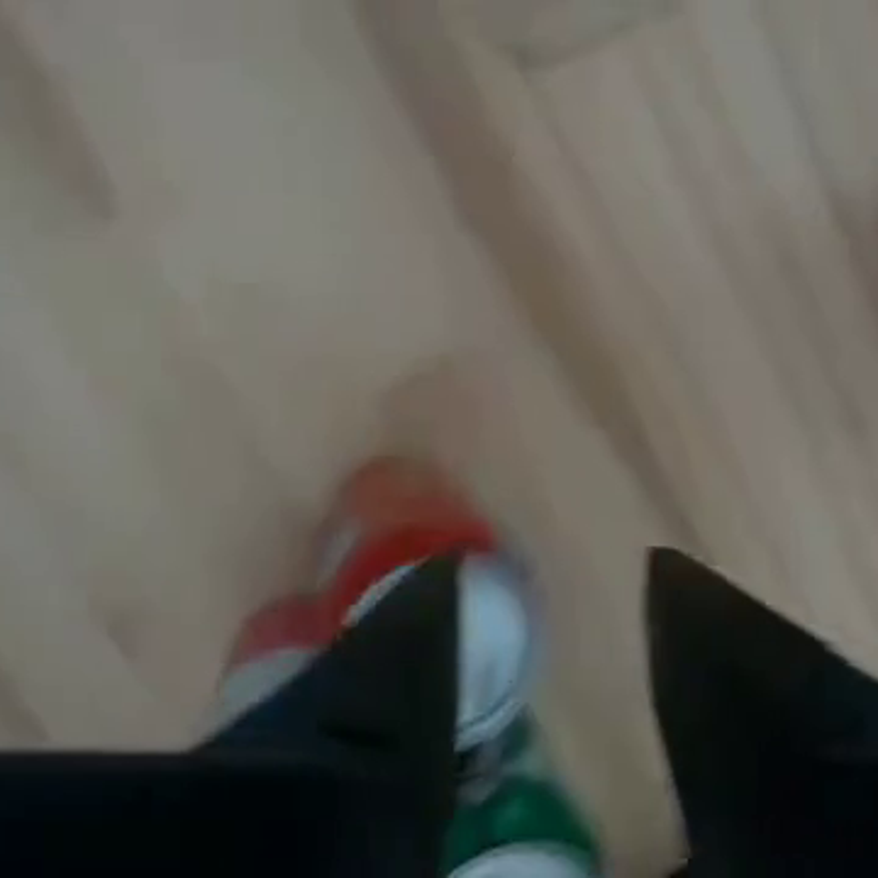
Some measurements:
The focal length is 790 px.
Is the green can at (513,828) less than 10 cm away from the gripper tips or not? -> No.
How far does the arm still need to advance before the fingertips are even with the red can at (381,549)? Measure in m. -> To be level with the red can at (381,549), the gripper must still advance 0.099 m.
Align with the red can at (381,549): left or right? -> To line up with the red can at (381,549), the gripper must shift left.
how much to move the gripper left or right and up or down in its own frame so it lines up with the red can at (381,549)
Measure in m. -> Aligning the claw with the red can at (381,549) in the tool frame takes 0.033 m left and 0.049 m down.
